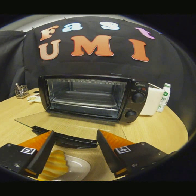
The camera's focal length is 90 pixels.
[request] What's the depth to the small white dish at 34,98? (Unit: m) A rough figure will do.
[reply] Approximately 0.53m.
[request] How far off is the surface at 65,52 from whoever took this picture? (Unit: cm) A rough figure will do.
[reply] 64cm, roughly.
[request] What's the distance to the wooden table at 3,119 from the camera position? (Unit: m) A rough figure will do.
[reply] Estimated at 0.22m.
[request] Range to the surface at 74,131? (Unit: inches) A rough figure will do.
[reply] Depth: 11in.
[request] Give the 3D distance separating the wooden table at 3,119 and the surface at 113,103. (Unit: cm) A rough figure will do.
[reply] Somewhere around 53cm.
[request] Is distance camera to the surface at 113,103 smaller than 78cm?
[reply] yes
